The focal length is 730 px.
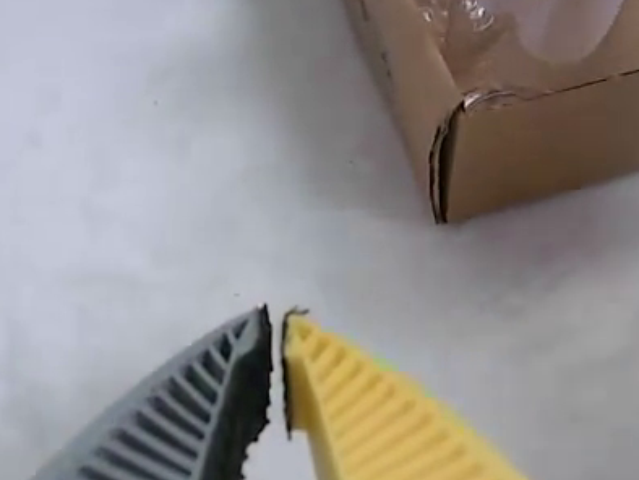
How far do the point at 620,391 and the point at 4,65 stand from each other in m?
0.23

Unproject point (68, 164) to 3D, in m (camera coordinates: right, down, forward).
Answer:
(-0.083, -0.025, 0.241)

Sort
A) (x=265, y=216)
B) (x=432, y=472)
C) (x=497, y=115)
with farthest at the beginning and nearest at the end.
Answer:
(x=265, y=216) > (x=497, y=115) > (x=432, y=472)

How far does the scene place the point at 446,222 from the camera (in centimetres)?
21.7

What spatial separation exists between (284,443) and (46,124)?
139 mm

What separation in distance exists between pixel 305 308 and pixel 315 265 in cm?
1.4

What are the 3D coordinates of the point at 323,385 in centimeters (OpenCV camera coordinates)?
(0.1, 2.2, 11.1)

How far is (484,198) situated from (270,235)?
2.53 inches

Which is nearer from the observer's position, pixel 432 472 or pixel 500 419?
pixel 432 472

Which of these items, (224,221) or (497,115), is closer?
(497,115)

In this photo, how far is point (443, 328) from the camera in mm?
203

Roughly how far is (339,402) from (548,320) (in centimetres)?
11.2

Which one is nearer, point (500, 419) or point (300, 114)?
point (500, 419)

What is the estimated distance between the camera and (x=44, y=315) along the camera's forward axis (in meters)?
0.21

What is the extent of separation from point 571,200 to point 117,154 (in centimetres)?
14.5

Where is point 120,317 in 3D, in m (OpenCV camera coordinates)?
(-0.057, 0.022, 0.211)

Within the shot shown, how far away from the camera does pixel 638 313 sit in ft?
0.66

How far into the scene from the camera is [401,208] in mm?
223

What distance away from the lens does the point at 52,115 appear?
9.94 inches

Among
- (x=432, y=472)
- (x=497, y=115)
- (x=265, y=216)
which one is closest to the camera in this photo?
(x=432, y=472)

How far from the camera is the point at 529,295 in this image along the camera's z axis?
0.20 metres

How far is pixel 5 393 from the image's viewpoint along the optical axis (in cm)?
20.3

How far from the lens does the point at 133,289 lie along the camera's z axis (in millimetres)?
216
